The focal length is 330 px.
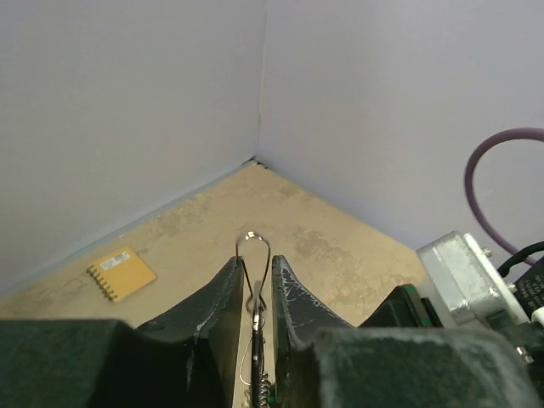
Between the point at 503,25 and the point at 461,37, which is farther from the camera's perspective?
the point at 461,37

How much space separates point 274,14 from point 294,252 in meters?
0.536

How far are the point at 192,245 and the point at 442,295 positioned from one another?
1.923 feet

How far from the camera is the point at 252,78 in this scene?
818mm

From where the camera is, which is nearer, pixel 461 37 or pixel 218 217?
pixel 461 37

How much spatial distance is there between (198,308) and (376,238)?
70.9 cm

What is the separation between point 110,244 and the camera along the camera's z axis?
670 mm

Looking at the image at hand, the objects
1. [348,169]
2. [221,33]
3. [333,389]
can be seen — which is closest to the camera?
[333,389]

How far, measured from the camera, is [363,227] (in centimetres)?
77.3

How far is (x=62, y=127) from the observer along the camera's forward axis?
1.760 feet

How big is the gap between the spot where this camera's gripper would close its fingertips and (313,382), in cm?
11.6

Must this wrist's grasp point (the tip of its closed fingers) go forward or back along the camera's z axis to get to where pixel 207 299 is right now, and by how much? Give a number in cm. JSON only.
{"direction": "back", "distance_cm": 5.6}

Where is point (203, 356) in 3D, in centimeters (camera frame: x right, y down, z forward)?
(-1.4, 2.8, 6.1)

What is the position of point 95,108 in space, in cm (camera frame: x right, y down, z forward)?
(-31.0, -16.9, 56.3)

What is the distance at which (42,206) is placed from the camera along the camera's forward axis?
1.872ft

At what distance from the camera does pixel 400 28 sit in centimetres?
58.3

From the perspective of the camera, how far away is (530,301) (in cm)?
19.8

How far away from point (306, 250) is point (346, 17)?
47.1 centimetres

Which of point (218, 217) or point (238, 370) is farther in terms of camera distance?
point (218, 217)

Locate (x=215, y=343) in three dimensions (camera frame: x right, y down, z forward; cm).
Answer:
(-1.3, 3.0, 7.2)

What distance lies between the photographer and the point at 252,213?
2.543 feet

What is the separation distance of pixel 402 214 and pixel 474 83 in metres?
0.305

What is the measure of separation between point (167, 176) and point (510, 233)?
71.3 cm

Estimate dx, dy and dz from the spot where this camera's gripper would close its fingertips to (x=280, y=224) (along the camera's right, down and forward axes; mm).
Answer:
(19, 16, 607)

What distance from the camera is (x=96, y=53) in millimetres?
521

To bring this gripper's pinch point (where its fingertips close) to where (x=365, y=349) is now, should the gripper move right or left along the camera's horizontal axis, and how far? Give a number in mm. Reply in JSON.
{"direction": "right", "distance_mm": 17}

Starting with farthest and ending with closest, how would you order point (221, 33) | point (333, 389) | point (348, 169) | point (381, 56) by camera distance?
point (348, 169) > point (221, 33) > point (381, 56) > point (333, 389)
